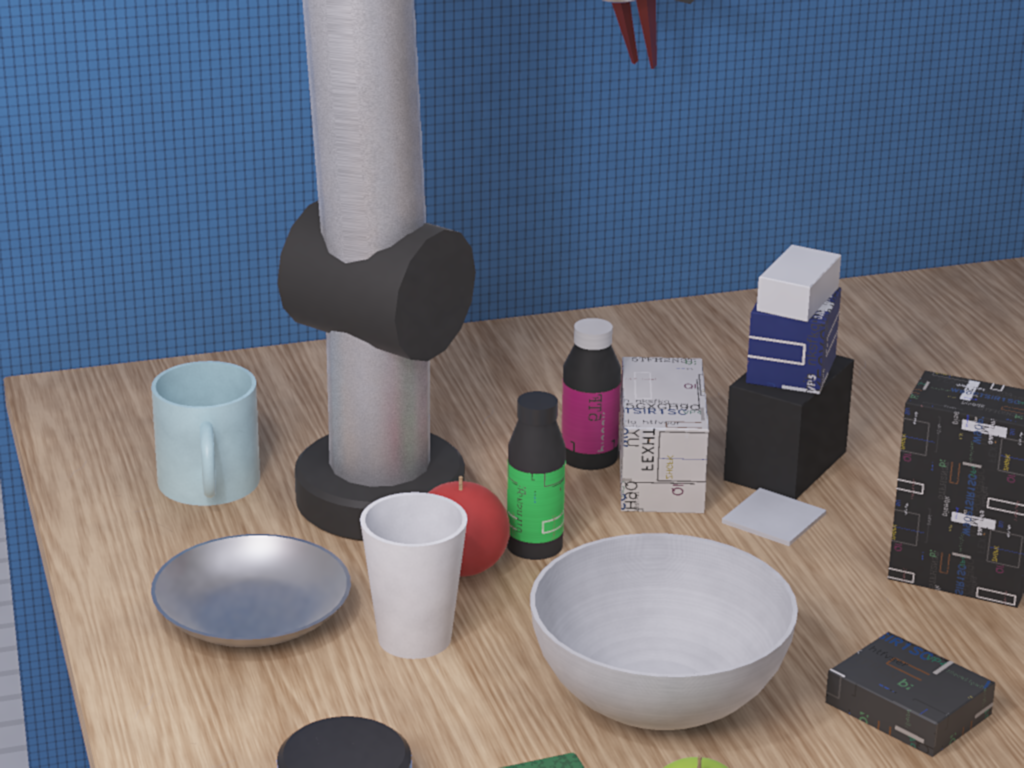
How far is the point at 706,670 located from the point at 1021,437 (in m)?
0.276

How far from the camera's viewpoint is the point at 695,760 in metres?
1.437

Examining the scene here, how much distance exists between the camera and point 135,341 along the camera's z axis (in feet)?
6.678

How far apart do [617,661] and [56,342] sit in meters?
0.645

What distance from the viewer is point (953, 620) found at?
1691 mm

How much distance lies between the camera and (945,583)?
172.1 cm

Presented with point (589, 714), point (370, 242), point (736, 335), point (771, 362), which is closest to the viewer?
point (589, 714)

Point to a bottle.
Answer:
[536,479]

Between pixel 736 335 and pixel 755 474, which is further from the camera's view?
pixel 736 335

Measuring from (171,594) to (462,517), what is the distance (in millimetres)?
226

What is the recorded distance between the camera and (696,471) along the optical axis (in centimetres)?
180.5

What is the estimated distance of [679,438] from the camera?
5.881ft

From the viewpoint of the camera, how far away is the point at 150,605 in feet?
5.561

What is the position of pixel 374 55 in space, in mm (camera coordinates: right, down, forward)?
(-95, -226, 1617)

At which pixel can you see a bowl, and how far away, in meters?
(662, 627), 1.648 meters

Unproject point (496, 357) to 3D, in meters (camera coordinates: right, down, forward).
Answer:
(-0.014, -0.023, 2.060)

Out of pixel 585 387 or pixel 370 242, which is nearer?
pixel 370 242

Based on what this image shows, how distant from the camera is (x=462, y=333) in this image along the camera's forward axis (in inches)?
82.77

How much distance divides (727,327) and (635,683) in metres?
0.679
